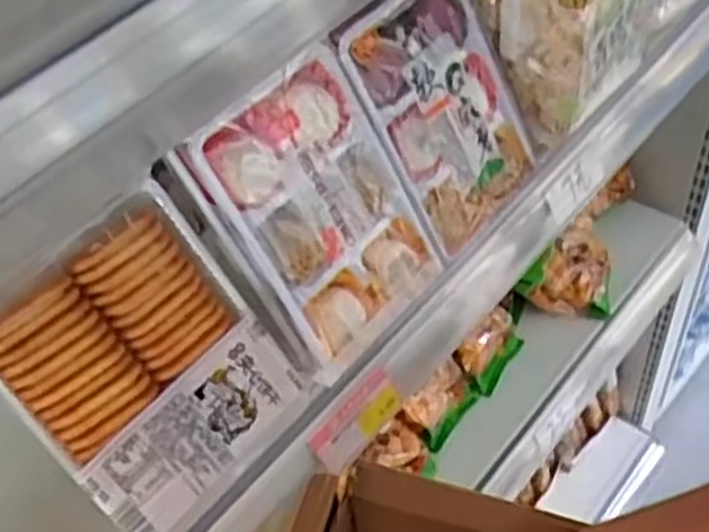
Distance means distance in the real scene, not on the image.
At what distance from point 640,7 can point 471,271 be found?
0.750 feet

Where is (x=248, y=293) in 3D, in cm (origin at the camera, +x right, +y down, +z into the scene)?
(-6.1, 1.6, 50.2)

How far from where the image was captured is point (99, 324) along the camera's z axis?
1.543 feet

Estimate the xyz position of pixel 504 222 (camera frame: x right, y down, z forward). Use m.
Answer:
(0.104, -0.030, 0.604)

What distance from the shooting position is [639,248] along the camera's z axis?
113.8 centimetres

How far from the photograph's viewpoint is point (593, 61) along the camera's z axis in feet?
1.95

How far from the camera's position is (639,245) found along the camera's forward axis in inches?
44.74

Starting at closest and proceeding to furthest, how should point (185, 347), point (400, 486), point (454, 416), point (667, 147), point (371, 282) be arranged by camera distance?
point (400, 486) → point (185, 347) → point (371, 282) → point (454, 416) → point (667, 147)

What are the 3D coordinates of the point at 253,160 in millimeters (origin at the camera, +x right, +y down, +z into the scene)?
(-56, -58, 482)

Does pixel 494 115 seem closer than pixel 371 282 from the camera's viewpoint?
No

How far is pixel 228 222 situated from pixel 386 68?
0.14 m

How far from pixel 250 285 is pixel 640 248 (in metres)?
0.77

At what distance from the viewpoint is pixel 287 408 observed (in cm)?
51.4

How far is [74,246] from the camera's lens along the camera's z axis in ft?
1.54

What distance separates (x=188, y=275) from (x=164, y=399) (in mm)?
70

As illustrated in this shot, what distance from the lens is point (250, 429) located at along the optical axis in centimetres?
50.2

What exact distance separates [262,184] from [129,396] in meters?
0.14

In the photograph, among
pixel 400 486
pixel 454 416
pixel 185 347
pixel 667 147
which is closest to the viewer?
pixel 400 486

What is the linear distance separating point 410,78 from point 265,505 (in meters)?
0.28

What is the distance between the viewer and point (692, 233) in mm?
1147

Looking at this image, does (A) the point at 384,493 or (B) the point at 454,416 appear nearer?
(A) the point at 384,493

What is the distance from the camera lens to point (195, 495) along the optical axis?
0.48 meters

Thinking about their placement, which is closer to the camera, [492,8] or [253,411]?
[253,411]
